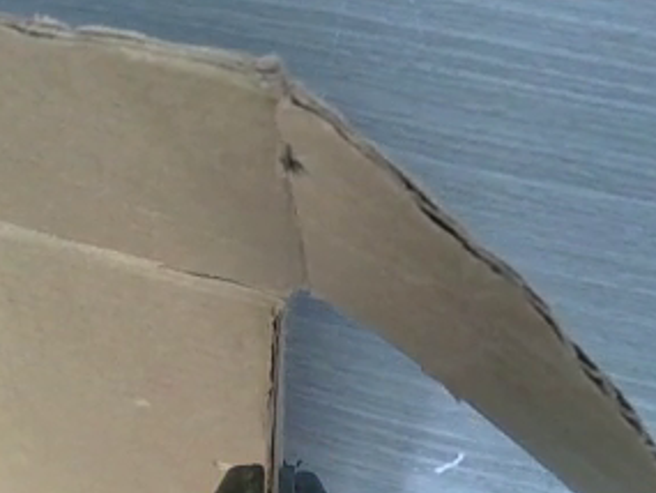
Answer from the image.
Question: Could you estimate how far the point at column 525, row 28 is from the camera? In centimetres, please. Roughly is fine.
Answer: 34 cm

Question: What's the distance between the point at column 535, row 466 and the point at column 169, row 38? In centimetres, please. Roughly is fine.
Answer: 21 cm

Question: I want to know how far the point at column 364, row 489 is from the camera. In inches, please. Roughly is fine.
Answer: 13 in

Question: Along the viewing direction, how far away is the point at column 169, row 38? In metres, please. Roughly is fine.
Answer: 0.36 m

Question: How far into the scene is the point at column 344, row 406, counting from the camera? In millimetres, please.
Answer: 338 mm

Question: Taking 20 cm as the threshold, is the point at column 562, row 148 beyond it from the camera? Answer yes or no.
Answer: Yes

